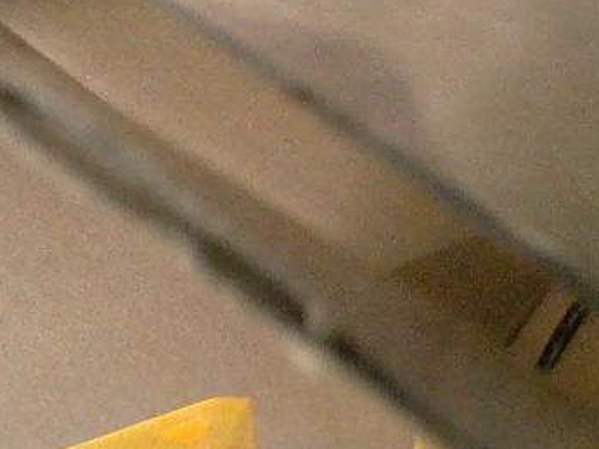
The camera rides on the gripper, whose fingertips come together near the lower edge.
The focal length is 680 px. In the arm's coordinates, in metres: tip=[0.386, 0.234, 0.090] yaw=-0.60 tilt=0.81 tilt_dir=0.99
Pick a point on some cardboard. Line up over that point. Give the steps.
Cardboard: at (35, 292)
Spot straight below the gripper: (339, 431)
Offset right in the image: about -0.080 m
Offset up in the image: about 0.034 m
Image right, in the arm's axes = (cos(yaw), sin(yaw)) = (cos(-0.60), sin(-0.60)) = (0.825, -0.565)
Image up, in the arm's axes = (-sin(yaw), cos(yaw)) = (0.565, 0.825)
Move = offset right * image right + offset up * image up = -0.080 * (0.825, -0.565) + 0.034 * (0.565, 0.825) = (-0.047, 0.073) m
New position = tip + move = (0.386, 0.234) + (-0.047, 0.073) = (0.339, 0.307) m
Distance to move = sqrt((-0.047)^2 + 0.073^2) = 0.087 m
Already lined up (within 0.02 m)? 0.087 >= 0.02, so no
